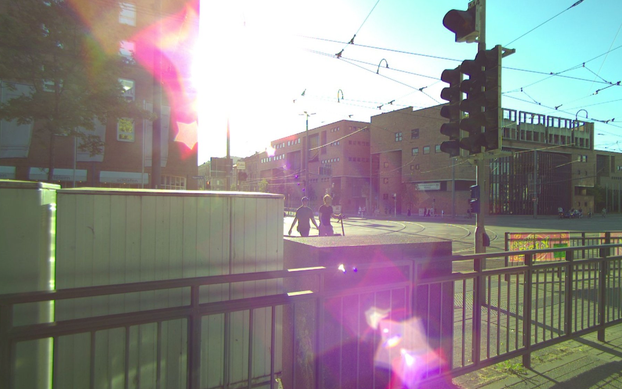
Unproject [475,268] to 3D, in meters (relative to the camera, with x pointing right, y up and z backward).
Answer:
(4.10, -1.77, -8.53)

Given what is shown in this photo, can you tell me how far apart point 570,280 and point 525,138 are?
2911 inches

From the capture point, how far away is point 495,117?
452cm

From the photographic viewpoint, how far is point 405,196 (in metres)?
62.0

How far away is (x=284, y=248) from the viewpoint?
38.0ft

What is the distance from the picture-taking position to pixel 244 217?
75.0 inches

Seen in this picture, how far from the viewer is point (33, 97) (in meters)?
11.1

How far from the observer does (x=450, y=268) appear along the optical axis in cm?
855

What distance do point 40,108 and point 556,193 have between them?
81446 mm

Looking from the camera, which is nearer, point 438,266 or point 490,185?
point 438,266

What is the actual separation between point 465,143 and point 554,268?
4625 millimetres

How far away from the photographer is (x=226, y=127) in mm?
32663

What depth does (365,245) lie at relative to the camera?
12.7m

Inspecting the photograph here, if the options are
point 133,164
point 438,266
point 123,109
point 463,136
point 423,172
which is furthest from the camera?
point 423,172

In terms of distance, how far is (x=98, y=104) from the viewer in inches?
585

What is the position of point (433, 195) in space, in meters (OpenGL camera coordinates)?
(20.91, -0.20, -58.71)

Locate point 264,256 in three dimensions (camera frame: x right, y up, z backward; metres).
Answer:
(-1.19, -1.53, -8.73)

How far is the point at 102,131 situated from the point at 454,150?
21.5 metres

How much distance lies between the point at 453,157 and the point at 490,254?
22.8 feet

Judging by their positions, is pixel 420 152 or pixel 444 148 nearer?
pixel 444 148

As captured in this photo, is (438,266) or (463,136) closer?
(463,136)

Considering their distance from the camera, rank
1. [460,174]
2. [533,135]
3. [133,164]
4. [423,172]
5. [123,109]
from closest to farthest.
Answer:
1. [123,109]
2. [133,164]
3. [460,174]
4. [423,172]
5. [533,135]

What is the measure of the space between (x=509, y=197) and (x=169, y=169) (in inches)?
2441
